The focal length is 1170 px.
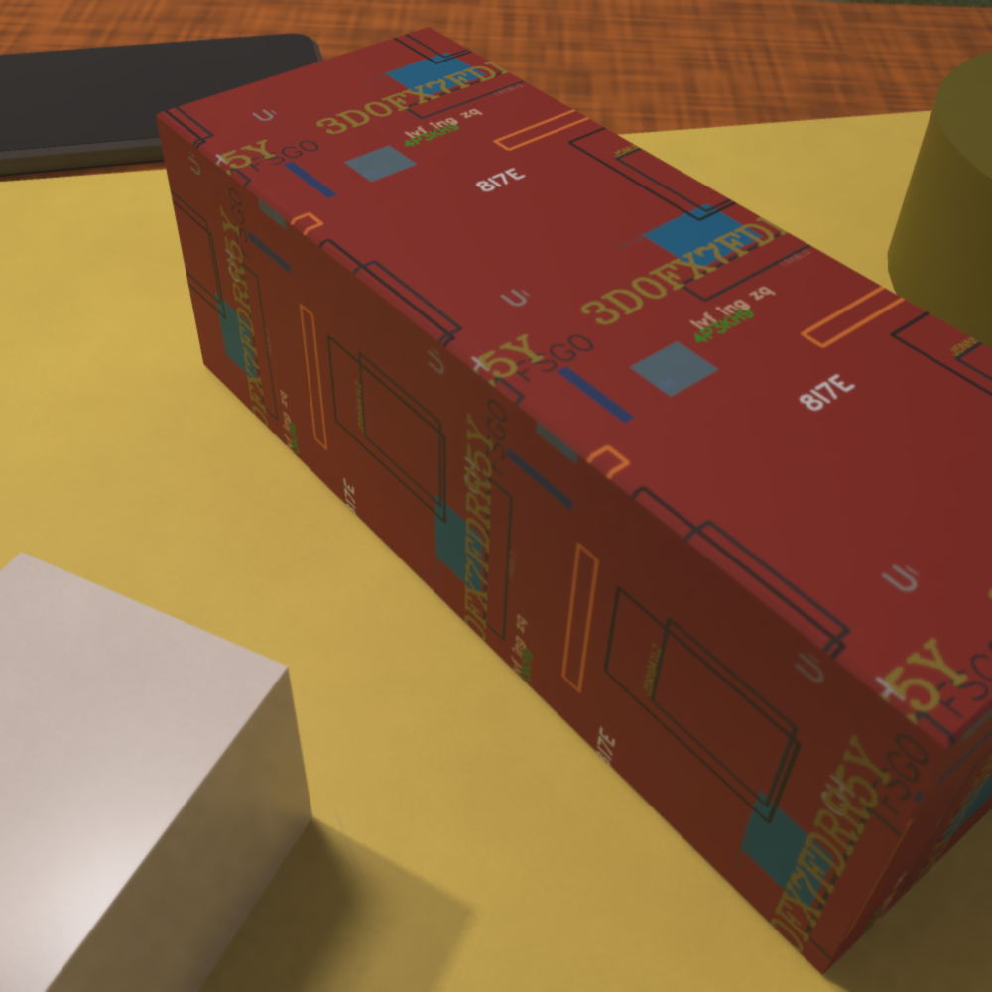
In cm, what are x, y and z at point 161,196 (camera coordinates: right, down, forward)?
(-10.2, -9.1, 35.5)

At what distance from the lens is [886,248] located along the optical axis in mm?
346

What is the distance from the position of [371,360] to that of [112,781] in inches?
3.64

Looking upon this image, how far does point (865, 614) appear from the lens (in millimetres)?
158

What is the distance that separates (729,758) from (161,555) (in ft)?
0.436

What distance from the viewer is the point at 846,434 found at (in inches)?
7.22

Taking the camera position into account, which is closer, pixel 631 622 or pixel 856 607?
pixel 856 607

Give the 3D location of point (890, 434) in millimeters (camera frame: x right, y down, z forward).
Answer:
(62, -10, 184)

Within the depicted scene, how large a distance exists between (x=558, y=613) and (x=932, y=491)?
0.067 meters

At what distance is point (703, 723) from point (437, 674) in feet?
0.215

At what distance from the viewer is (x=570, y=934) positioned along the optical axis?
0.197 meters

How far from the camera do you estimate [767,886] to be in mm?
194

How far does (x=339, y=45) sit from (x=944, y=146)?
23.2 cm

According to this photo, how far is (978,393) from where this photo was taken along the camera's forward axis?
191mm

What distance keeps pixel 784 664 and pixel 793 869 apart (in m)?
0.043

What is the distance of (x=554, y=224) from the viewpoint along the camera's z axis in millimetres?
223

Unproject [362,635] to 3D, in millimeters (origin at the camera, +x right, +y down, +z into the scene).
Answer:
(-27, 29, 240)

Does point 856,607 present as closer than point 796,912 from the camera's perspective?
Yes

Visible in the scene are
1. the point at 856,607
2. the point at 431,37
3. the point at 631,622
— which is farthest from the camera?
the point at 431,37

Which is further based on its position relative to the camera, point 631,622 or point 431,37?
point 431,37

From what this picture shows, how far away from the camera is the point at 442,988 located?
0.190 meters

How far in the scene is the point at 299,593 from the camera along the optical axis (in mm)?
248

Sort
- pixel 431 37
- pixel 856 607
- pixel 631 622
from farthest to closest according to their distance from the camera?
pixel 431 37 > pixel 631 622 > pixel 856 607
